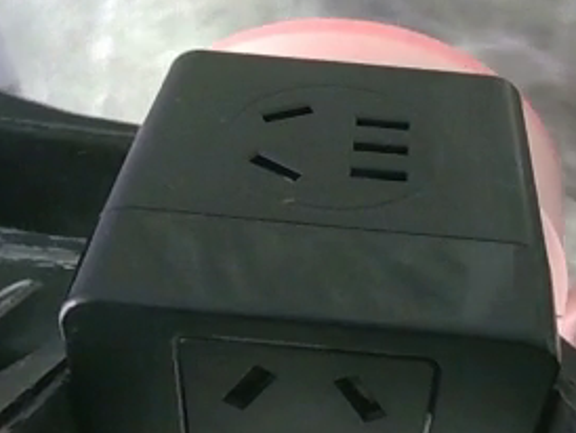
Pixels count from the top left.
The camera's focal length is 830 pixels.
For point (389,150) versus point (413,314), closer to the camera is point (413,314).
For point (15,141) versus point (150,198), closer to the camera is point (150,198).
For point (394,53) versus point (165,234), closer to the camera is point (165,234).
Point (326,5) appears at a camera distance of 0.277 metres.
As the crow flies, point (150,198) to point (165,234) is 0.007 metres.
